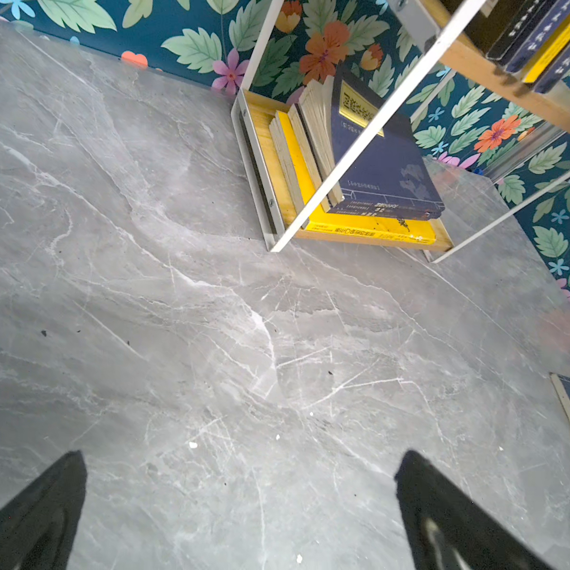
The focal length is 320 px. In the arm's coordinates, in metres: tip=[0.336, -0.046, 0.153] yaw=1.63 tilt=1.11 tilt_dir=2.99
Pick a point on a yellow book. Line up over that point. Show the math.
Yellow book: at (567, 32)
Going straight down, the gripper lands at: (150, 499)
Gap right in the image ≈ 0.163 m
Gap up in the image ≈ 0.208 m
Image right, in the arm's axes = (cos(yaw), sin(yaw)) = (cos(1.63), sin(1.63)) = (-0.059, 0.998)
Image up, in the arm's axes = (-sin(yaw), cos(yaw)) = (-0.998, -0.059)
Move = gap right * image right + gap up * image up = 0.163 * (-0.059, 0.998) + 0.208 * (-0.998, -0.059) = (-0.217, 0.150) m
Target = tip + move = (0.336, -0.046) + (-0.217, 0.150) = (0.119, 0.104) m
Distance to move = sqrt((-0.217)^2 + 0.150^2) = 0.264 m
Already lined up (within 0.02 m)? 0.264 >= 0.02, so no
